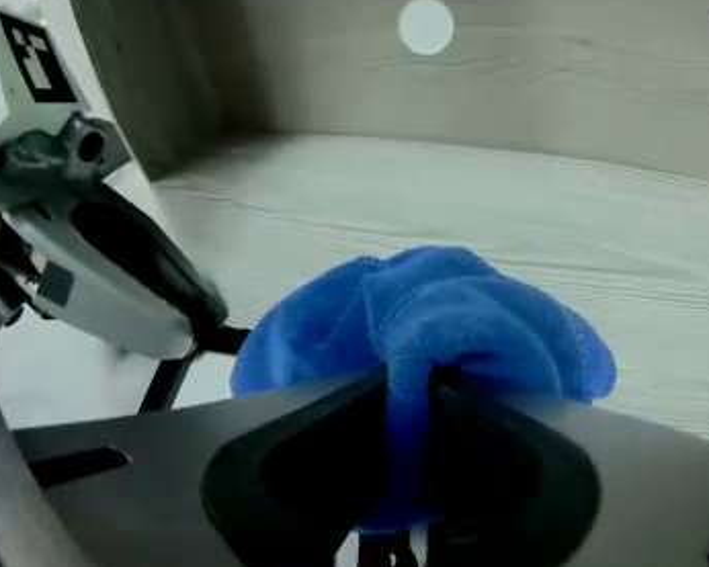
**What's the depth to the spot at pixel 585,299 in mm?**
142 mm

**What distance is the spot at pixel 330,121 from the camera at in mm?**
317 mm

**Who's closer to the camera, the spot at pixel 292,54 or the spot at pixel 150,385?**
the spot at pixel 150,385

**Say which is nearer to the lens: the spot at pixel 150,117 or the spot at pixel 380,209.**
the spot at pixel 380,209

